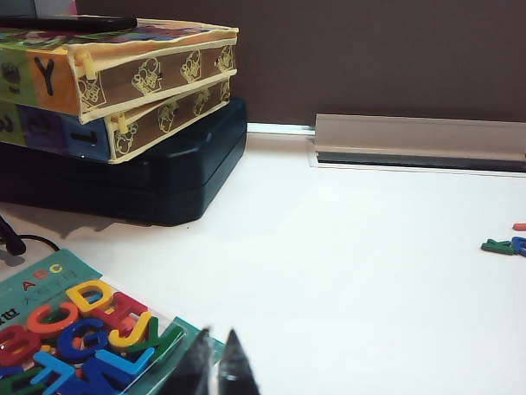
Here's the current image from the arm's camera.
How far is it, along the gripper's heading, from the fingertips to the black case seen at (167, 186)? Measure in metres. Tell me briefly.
About 0.301 metres, forward only.
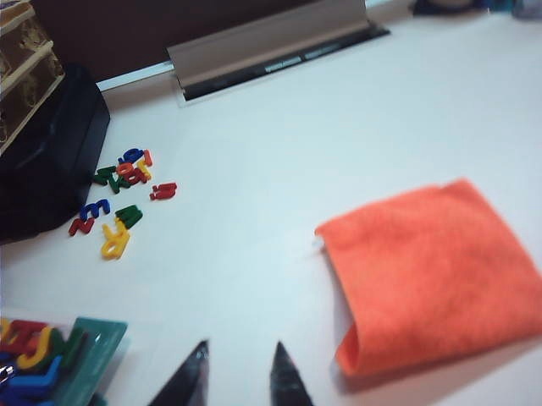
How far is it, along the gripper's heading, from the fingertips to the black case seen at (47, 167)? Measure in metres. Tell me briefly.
About 0.312 metres, forward only.
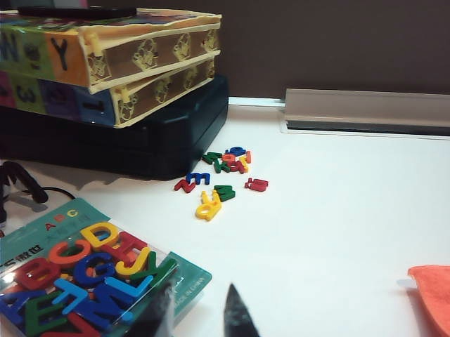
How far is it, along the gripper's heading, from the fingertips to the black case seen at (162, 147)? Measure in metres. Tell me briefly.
About 0.308 metres, forward only.
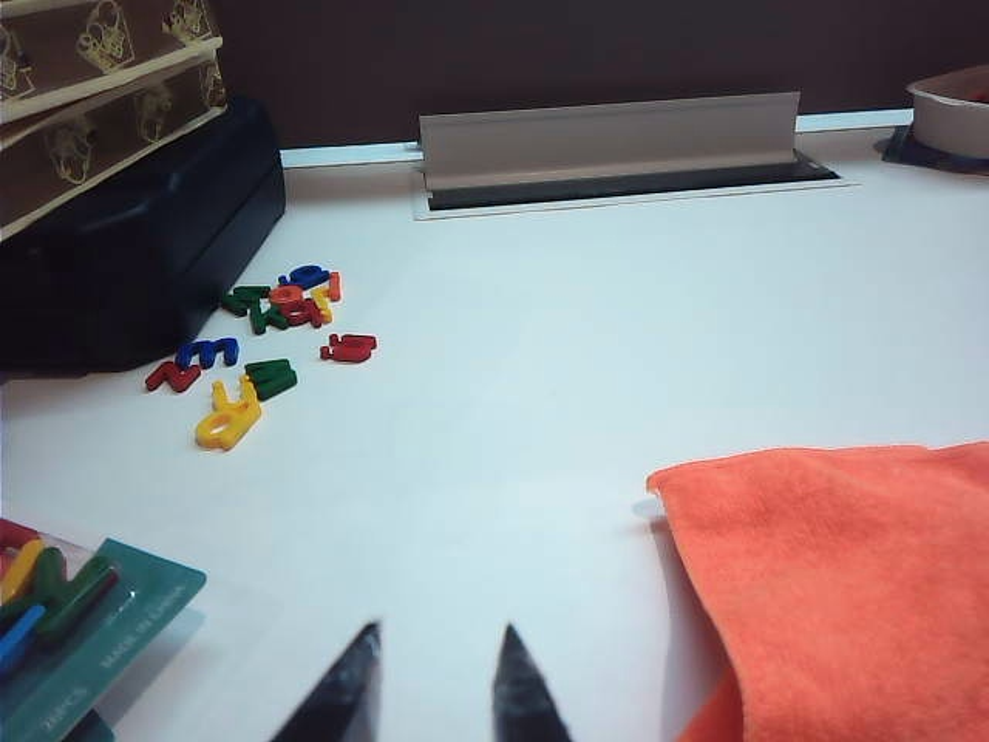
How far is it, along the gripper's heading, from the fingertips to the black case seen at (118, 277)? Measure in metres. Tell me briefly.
About 0.287 metres, forward only.
